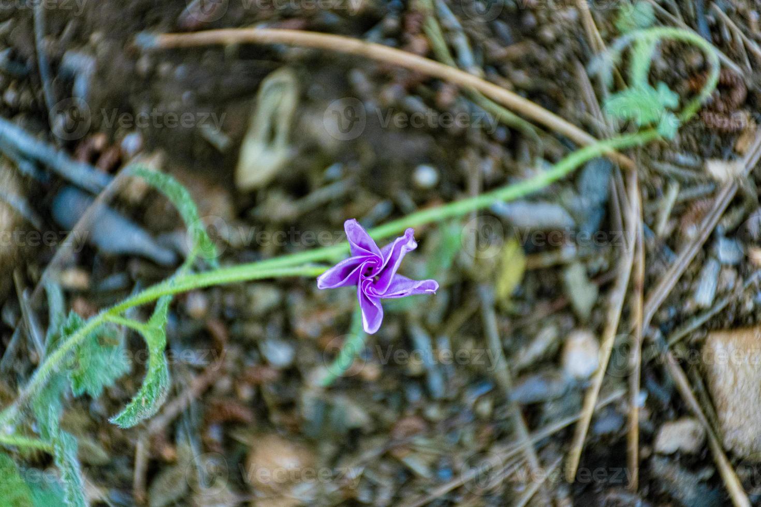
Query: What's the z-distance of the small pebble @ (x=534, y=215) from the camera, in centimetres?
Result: About 20.8cm
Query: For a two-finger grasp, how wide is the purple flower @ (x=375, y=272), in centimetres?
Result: About 2.3cm
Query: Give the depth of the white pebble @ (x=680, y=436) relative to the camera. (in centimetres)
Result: About 21.8cm
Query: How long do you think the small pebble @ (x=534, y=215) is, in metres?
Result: About 0.021m
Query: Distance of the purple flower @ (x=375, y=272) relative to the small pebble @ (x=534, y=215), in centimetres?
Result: About 5.2cm
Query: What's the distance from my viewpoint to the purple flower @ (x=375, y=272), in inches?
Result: About 7.0in
